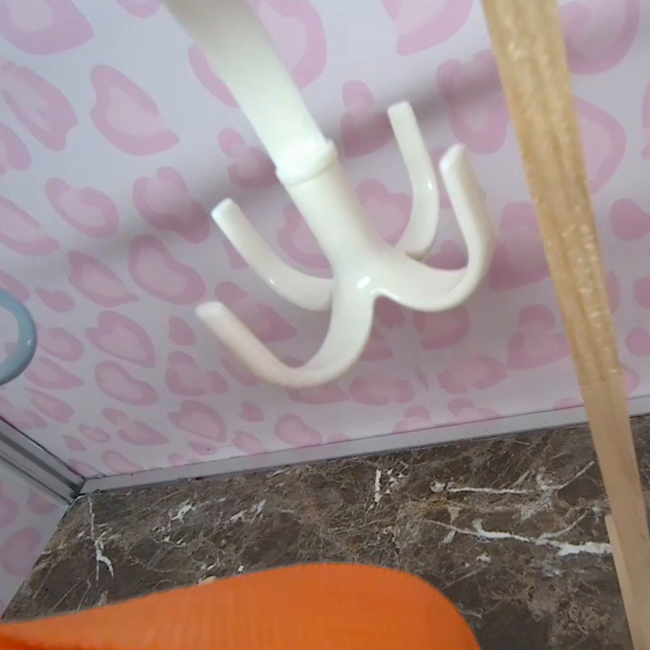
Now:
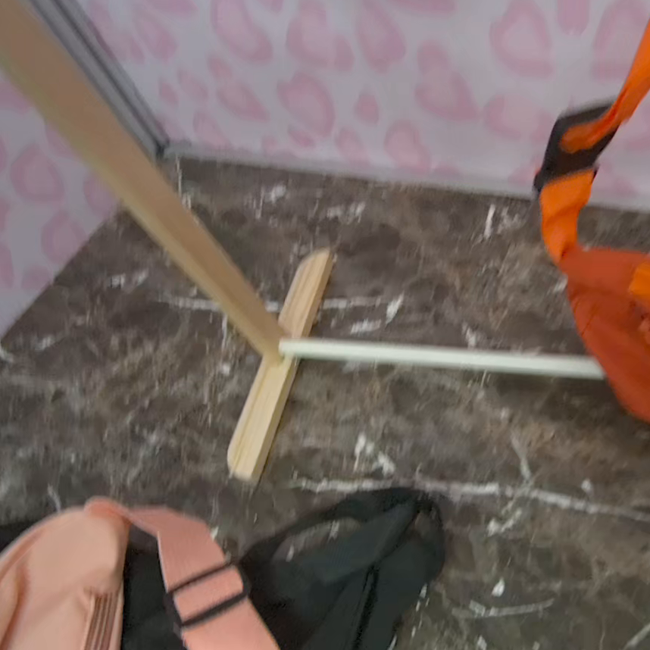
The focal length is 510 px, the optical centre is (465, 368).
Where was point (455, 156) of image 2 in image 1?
[340, 427]
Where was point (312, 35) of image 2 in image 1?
[187, 375]
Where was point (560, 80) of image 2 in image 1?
[401, 357]
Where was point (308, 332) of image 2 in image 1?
out of view
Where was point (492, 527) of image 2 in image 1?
out of view
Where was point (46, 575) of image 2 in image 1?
out of view
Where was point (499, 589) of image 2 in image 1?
out of view
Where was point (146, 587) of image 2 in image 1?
out of view
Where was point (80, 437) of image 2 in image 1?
out of view
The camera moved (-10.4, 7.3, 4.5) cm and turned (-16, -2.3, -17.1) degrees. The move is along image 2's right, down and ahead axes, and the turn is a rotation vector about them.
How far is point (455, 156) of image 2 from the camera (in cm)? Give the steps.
In image 1: (340, 427)
Lens distortion: small, but non-square pixels can throw off triangulation
Depth ≈ 56.9 cm
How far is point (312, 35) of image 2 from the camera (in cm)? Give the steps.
In image 1: (187, 375)
Lens distortion: small, but non-square pixels can throw off triangulation
Depth ≈ 51.6 cm
